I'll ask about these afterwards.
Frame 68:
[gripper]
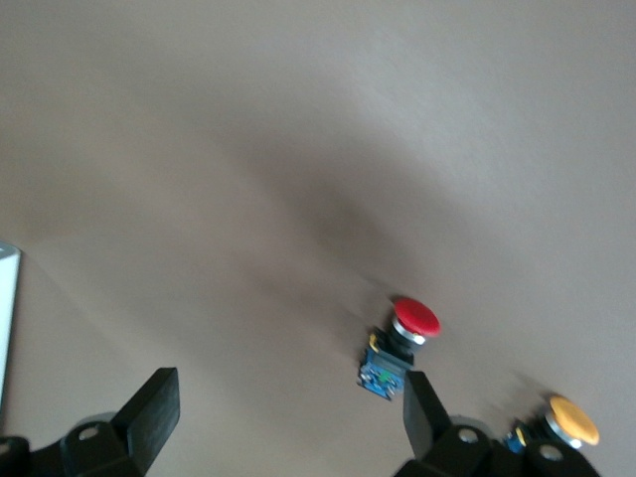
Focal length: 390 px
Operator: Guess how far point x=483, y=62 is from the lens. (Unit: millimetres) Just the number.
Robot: 261
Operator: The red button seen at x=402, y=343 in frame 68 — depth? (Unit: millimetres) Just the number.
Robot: 299
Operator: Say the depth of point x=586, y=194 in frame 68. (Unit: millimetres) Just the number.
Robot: 274
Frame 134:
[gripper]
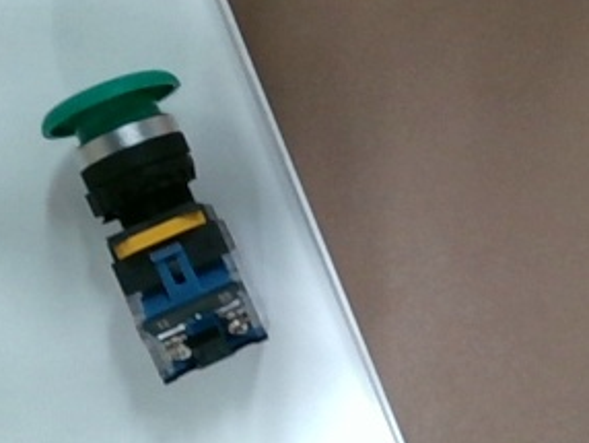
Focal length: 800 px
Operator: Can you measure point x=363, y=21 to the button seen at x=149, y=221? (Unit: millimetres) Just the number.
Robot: 145
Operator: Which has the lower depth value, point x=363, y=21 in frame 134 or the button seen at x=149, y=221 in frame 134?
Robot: button seen at x=149, y=221 in frame 134
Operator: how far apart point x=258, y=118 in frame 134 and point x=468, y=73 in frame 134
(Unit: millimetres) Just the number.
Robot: 104
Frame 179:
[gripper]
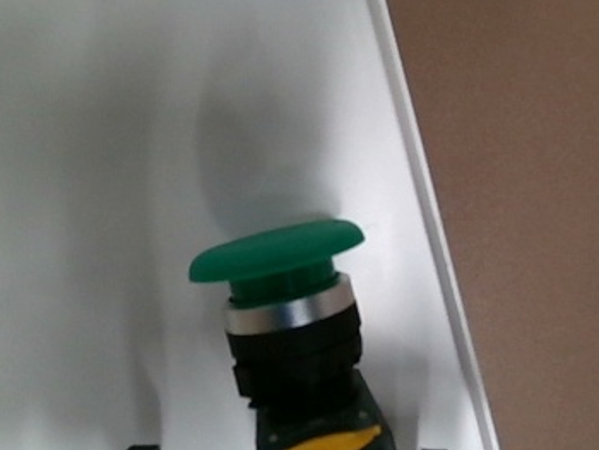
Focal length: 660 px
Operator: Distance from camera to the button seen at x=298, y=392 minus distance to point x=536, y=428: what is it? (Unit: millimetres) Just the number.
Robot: -106
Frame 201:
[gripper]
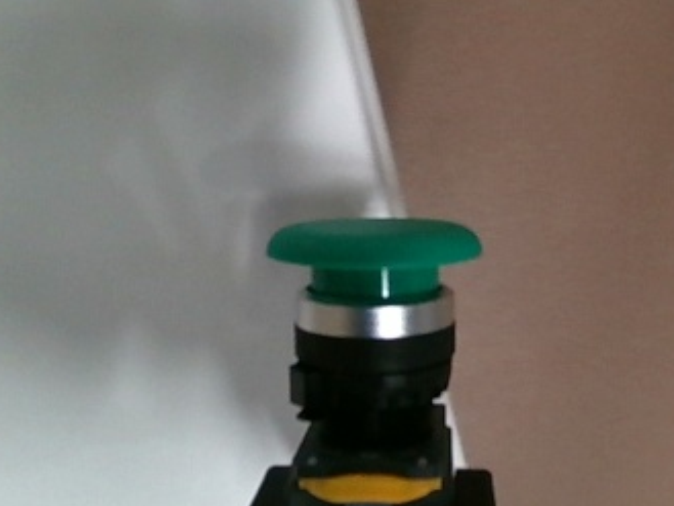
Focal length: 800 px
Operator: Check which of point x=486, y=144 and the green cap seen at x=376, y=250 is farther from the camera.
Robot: point x=486, y=144
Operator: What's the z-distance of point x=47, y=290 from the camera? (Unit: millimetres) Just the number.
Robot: 204
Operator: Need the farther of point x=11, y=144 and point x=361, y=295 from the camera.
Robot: point x=11, y=144
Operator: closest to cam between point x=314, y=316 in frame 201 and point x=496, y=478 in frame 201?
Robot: point x=314, y=316 in frame 201
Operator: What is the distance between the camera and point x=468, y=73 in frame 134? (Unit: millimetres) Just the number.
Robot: 312
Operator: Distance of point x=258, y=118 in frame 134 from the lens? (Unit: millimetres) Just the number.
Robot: 250
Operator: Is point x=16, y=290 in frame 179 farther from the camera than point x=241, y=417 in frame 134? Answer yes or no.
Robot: No
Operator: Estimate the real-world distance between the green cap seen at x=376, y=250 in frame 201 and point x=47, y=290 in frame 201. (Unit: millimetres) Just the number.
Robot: 104
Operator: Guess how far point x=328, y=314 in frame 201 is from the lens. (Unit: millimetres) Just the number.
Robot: 136
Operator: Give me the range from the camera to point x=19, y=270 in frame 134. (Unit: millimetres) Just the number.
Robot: 248
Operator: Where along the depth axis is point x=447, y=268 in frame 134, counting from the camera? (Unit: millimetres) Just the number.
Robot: 313
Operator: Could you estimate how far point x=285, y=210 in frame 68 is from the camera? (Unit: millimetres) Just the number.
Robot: 311
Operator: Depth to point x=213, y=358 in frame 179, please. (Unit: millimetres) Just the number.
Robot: 183
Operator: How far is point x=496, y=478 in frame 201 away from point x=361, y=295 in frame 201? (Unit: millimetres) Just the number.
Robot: 176
